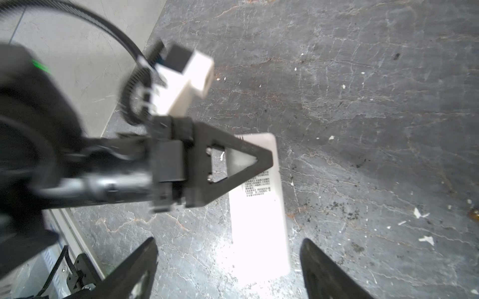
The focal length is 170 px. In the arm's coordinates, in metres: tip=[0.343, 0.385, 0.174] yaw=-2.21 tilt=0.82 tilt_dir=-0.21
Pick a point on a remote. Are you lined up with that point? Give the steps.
Remote: at (259, 227)
Going straight down, the gripper lands at: (258, 225)
Gap right in the picture ≈ 0.000 m
Gap up in the picture ≈ -0.001 m
Picture right, in the arm's axes = (cos(yaw), sin(yaw)) = (cos(-2.21), sin(-2.21)) = (-0.597, -0.803)
Picture up, in the arm's axes = (-sin(yaw), cos(yaw)) = (0.803, -0.597)
Move = gap right × picture right + gap up × picture up = 0.000 × (-0.597, -0.803) + (-0.001) × (0.803, -0.597) = (-0.001, 0.001) m
Target = tip + move = (0.343, 0.385) + (-0.001, 0.001) = (0.342, 0.386) m
Distance to move = √((-0.001)² + 0.001²) = 0.001 m
Lined up (within 0.02 m)? 0.001 < 0.02, so yes
